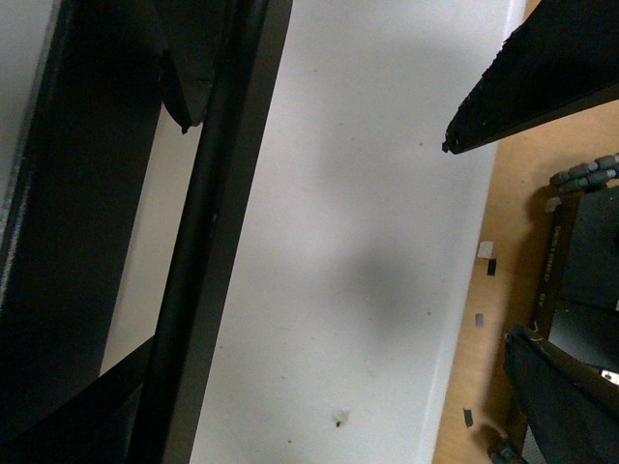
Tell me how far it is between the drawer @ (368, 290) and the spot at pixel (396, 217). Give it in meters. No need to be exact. roughly 0.05m
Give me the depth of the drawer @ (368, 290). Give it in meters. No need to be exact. roughly 0.23m
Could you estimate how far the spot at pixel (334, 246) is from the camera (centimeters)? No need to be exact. roughly 23cm
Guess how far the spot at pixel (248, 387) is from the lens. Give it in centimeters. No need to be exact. roughly 23cm
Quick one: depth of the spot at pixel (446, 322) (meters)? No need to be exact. roughly 0.22m
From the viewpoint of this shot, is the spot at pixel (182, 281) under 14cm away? yes
